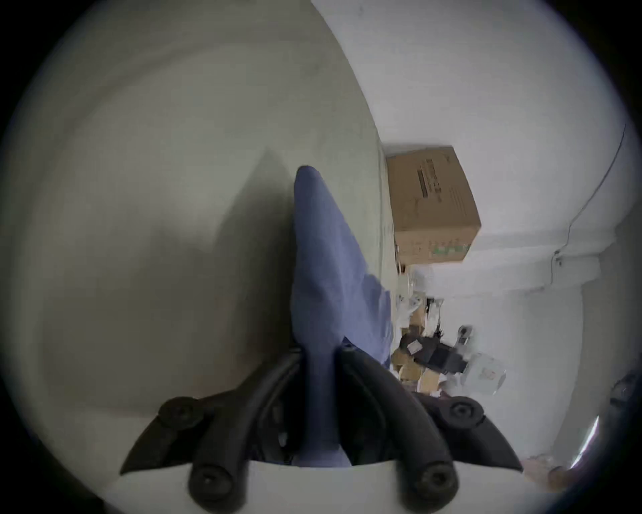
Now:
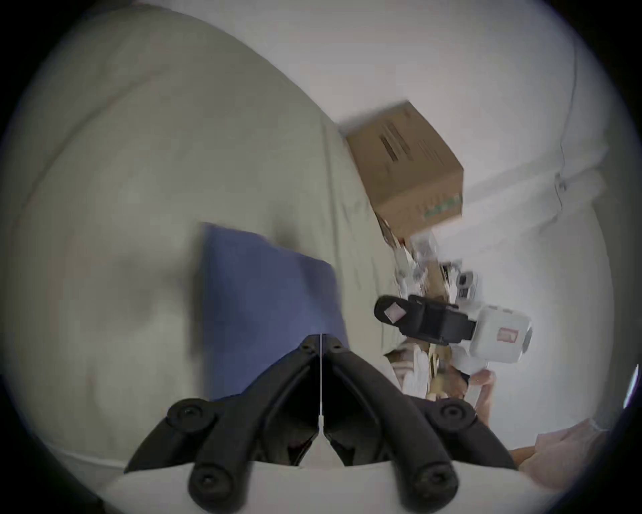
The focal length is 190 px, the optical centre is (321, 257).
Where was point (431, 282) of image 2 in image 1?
[416, 311]
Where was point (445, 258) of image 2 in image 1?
[432, 293]
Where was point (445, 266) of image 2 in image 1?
[429, 300]
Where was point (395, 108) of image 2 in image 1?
[438, 149]
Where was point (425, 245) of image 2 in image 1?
[420, 277]
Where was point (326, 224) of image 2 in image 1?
[376, 244]
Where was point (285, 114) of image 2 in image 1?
[361, 128]
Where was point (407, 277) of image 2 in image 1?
[405, 303]
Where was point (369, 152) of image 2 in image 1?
[404, 180]
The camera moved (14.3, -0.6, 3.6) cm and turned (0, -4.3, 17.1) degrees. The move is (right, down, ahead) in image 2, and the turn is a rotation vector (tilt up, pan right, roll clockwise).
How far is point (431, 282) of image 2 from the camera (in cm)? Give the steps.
Same point in image 1: (416, 311)
Lens distortion: too large to triangulate
Depth ≈ 161.7 cm
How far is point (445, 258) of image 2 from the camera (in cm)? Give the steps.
Same point in image 1: (432, 293)
Lens distortion: too large to triangulate
Depth ≈ 243.6 cm
